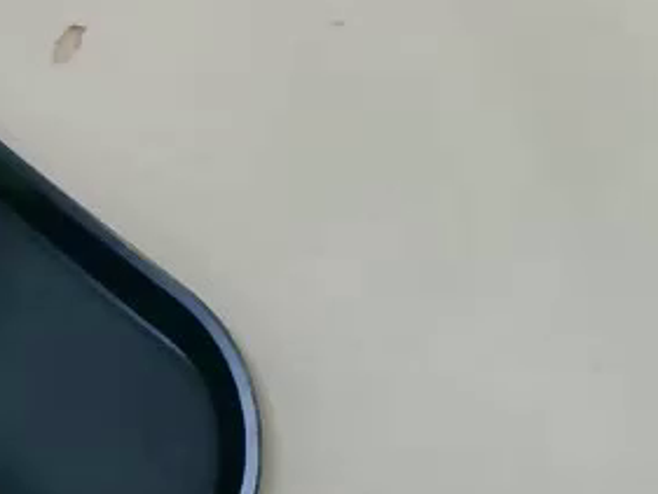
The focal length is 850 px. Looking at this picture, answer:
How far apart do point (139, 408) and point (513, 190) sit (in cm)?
13.5

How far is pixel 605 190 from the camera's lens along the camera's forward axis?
0.270 metres

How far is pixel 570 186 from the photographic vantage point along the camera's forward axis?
0.889 feet

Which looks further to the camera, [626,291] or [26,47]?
[26,47]

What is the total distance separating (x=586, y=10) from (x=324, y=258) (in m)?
0.133

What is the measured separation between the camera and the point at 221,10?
29.9cm

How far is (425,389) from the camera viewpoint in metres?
0.251

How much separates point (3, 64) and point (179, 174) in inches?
3.43

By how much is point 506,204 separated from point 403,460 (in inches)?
3.46

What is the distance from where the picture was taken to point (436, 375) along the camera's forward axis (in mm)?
252

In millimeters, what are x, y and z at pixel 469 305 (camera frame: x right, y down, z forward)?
(43, 18, 259)

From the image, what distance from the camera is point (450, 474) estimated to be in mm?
242

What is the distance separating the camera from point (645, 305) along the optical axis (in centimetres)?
25.7

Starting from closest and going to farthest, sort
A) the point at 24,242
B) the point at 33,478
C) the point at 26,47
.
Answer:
the point at 33,478 → the point at 24,242 → the point at 26,47

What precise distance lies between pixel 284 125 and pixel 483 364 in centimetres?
10.2

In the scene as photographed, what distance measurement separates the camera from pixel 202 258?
0.879 ft

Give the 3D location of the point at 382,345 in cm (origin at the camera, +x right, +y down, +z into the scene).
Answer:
(1.6, 3.0, 25.6)

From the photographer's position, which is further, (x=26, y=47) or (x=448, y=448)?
(x=26, y=47)

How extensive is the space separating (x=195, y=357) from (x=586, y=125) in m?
0.149

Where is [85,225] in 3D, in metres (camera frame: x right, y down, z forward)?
(-0.075, -0.008, 0.257)

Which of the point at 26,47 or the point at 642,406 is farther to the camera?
the point at 26,47

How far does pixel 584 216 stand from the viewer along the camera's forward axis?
10.52 inches

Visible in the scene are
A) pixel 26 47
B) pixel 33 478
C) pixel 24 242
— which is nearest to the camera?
pixel 33 478
